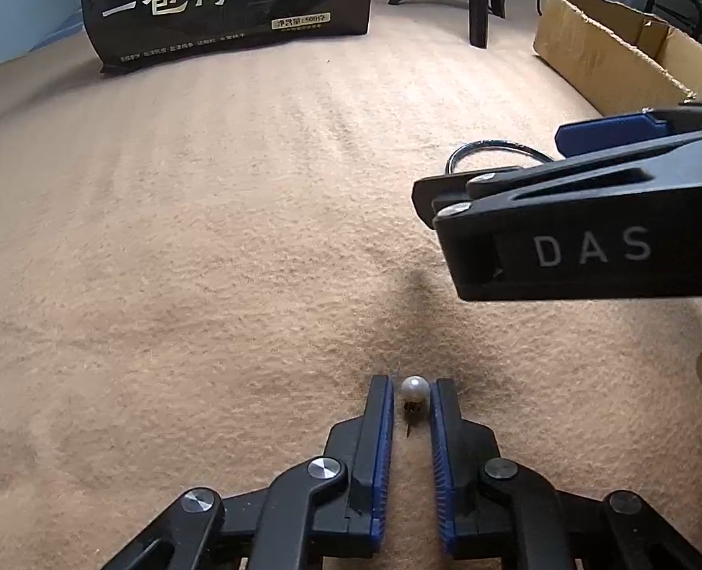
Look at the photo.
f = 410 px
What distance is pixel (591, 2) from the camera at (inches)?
roughly 9.6 inches

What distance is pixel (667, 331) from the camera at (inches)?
roughly 5.1 inches

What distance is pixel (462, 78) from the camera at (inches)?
roughly 9.5 inches

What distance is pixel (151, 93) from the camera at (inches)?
roughly 9.2 inches

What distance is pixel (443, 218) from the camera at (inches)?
roughly 3.0 inches

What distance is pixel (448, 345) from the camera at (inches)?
roughly 5.2 inches

